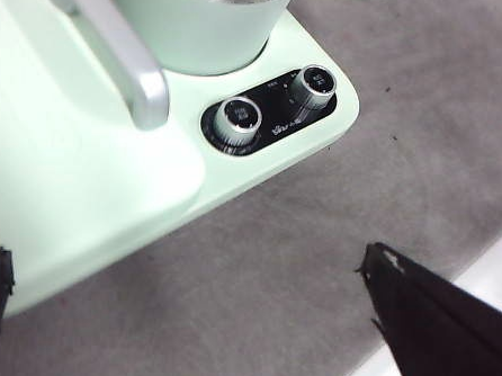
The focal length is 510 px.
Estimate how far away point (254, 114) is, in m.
0.375
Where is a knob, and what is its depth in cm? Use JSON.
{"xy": [238, 121], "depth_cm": 37.2}
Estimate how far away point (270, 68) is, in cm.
43.2
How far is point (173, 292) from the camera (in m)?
0.370
